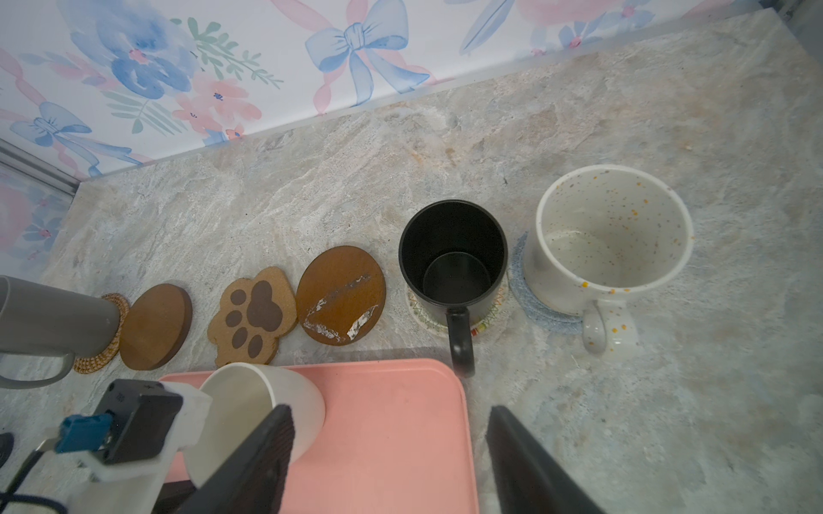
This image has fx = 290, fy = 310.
[request] If a robot correctly reported which side of the black cup the cream-white mug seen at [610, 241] is on, what did it report, right or left?
[reply] Right.
[request] From the camera's viewpoint, should the black cup be moved left or right to close the sideways gap to the cream-white mug?
[reply] Right.
[request] If this photo were printed on thin paper, held up to a light and viewed from the back, on which side would the paw coaster seen at [255, 316] be: left or right?
[reply] Right.
[request] If the paw coaster seen at [255, 316] were pushed sideways toward the image's nearest edge, would it go right or left?
[reply] Left.
